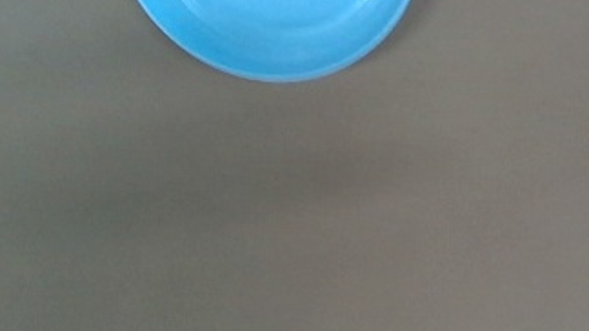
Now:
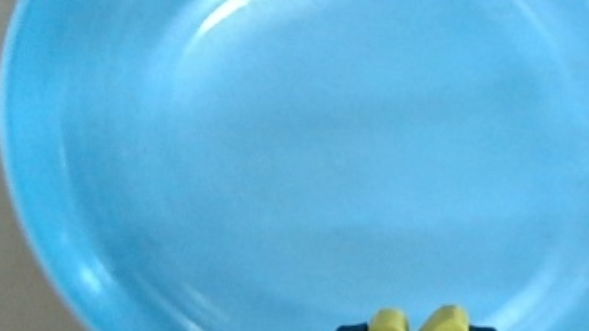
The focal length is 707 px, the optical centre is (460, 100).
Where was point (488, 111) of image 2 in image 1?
out of view
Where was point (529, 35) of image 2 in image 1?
out of view
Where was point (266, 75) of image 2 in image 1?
out of view
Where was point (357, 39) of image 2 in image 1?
out of view
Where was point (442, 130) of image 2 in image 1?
out of view
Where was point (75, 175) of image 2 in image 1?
out of view
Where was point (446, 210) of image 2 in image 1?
out of view
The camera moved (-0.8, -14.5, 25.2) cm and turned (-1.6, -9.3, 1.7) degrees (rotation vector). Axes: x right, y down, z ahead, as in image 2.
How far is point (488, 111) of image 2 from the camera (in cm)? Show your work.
In image 1: out of view, so can't triangulate
Estimated depth ≈ 21.2 cm
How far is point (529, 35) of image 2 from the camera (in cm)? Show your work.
In image 1: out of view, so can't triangulate
Estimated depth ≈ 20.0 cm
